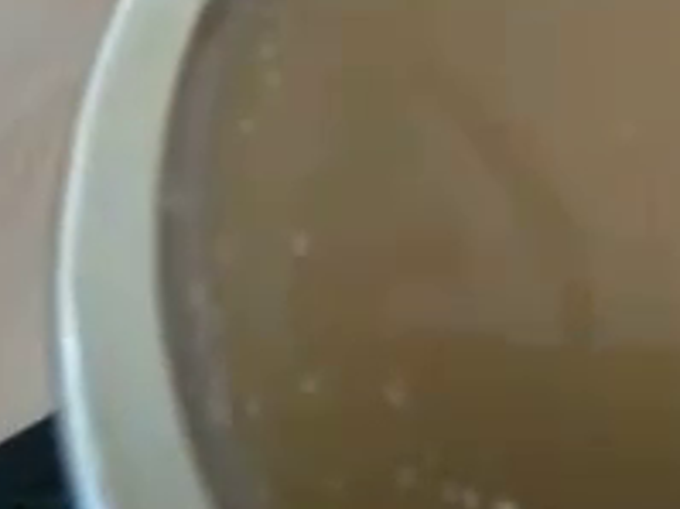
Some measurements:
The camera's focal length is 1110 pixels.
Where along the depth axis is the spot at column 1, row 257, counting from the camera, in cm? 27.3 centimetres
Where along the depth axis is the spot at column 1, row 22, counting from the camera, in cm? 31.2 centimetres
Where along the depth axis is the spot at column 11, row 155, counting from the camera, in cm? 28.9 centimetres
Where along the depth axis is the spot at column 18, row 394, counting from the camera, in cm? 25.5 centimetres
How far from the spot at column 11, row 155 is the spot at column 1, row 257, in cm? 2.9 centimetres
